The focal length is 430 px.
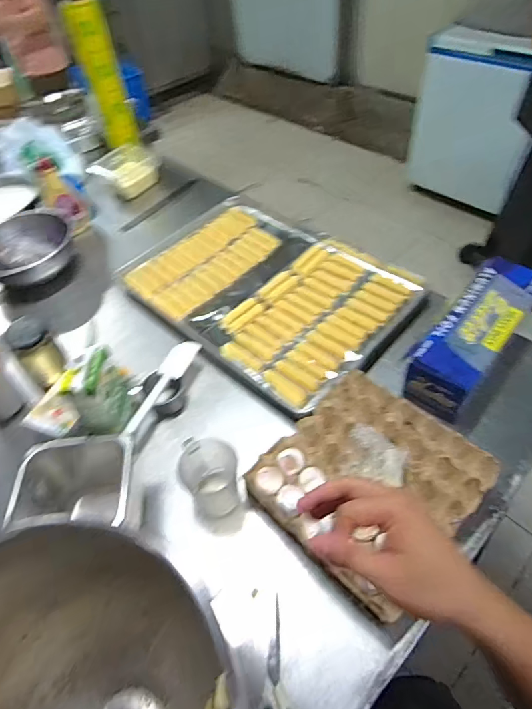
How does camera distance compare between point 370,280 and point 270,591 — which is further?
point 370,280

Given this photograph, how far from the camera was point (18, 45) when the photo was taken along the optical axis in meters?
2.051

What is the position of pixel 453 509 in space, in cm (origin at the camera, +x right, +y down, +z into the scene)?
(27.5, 22.6, 63.7)

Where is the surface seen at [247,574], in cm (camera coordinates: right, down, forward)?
(-2.9, 33.8, 66.8)

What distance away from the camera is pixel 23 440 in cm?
80.5

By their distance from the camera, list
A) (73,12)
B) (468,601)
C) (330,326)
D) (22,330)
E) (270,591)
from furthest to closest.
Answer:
1. (73,12)
2. (330,326)
3. (22,330)
4. (270,591)
5. (468,601)

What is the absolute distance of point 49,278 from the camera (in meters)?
1.161

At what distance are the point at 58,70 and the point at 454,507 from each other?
2604 mm

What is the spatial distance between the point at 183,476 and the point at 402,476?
1.195 ft

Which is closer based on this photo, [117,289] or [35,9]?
[117,289]

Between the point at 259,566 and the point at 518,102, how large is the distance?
1.835m

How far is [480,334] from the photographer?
2.563 ft

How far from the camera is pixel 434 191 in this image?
2304 millimetres

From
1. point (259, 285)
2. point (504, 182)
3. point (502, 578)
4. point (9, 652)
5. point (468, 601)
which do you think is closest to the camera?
point (468, 601)

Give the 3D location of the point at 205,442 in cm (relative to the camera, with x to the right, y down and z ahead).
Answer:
(-9.9, 14.4, 71.1)

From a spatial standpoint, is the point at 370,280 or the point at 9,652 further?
the point at 370,280

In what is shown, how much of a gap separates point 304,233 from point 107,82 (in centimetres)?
82.6

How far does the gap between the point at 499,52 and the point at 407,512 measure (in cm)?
223.2

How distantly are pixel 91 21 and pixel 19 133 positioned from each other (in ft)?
1.550

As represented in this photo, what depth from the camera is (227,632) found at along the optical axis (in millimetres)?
628

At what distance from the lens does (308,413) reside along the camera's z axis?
0.784m

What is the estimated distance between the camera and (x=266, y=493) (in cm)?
66.5

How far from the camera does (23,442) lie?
0.802 metres
